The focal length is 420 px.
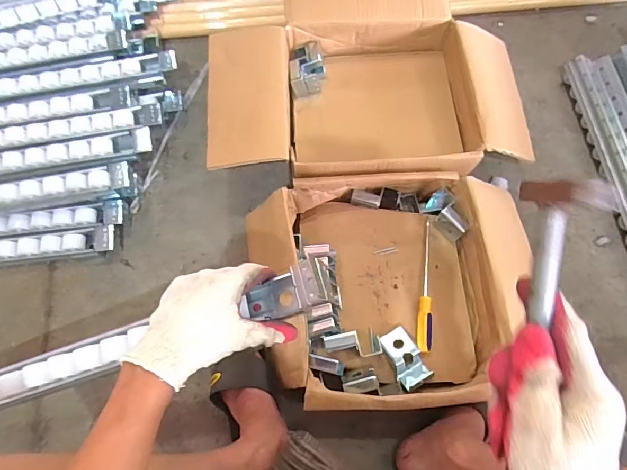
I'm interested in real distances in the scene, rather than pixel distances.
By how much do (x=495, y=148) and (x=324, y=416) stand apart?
0.522m

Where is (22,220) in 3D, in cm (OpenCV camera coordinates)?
(-49.6, -2.5, 71.6)

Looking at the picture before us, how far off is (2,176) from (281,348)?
54.8 centimetres

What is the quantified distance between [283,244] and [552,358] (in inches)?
17.09

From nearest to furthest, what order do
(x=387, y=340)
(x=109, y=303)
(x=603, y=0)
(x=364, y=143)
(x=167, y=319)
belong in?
1. (x=167, y=319)
2. (x=387, y=340)
3. (x=109, y=303)
4. (x=364, y=143)
5. (x=603, y=0)

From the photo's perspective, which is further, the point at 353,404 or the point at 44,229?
the point at 44,229

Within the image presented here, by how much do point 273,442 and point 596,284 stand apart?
0.617m

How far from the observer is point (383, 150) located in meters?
0.784

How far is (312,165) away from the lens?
2.238 feet

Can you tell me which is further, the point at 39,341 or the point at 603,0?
the point at 603,0

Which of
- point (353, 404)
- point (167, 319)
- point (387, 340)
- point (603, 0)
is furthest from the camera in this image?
point (603, 0)

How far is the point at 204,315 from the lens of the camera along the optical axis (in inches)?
15.53

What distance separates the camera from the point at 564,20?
3.308ft

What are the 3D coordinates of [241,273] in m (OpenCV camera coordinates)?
(-0.073, 0.039, 0.423)

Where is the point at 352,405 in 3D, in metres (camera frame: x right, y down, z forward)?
(0.051, 0.226, 0.556)

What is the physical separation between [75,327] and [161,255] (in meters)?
0.178

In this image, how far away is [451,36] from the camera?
0.797 metres

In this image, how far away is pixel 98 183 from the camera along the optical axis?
695 millimetres

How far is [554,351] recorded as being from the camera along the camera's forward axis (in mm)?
276

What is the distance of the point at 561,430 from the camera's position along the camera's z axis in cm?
25.3

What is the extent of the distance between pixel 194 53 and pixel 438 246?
0.664 metres

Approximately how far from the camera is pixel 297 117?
0.787 m

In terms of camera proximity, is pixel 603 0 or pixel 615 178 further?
pixel 603 0
